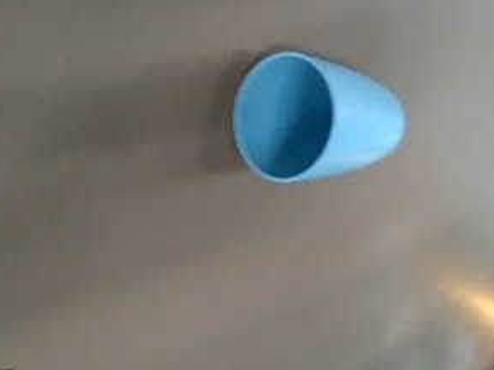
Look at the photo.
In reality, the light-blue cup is 11.2 cm wide.
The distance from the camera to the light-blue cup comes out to 46.2 cm.
